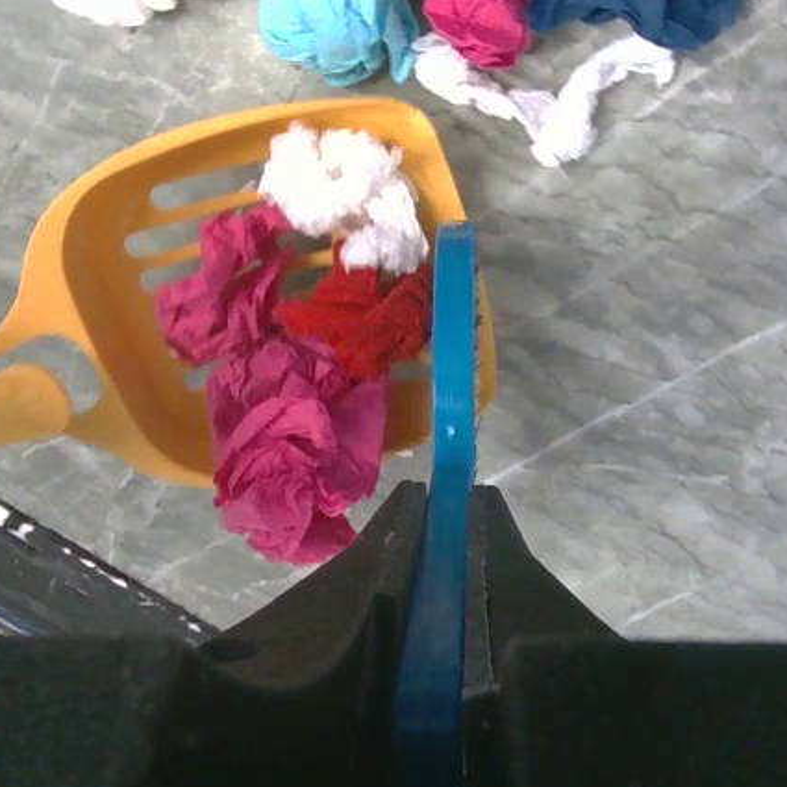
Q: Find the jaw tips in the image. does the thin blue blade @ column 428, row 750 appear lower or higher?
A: lower
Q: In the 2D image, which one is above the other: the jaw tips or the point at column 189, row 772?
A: the jaw tips
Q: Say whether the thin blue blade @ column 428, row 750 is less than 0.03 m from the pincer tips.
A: no
